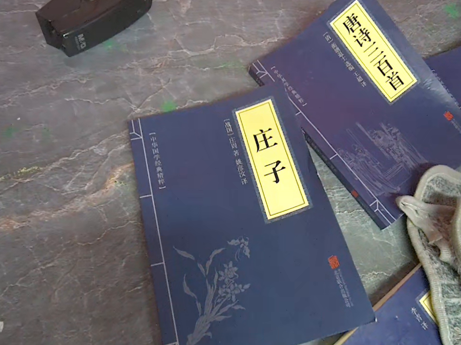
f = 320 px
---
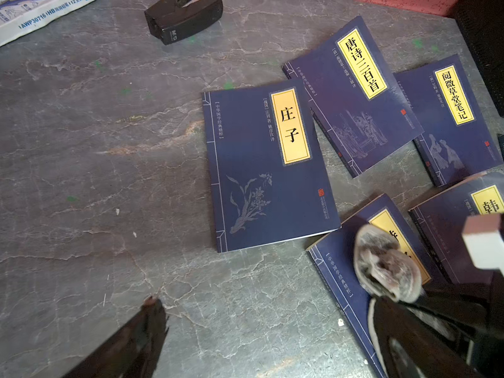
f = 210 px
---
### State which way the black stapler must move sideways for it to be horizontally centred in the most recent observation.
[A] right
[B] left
A

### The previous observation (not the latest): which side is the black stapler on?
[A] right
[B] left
B

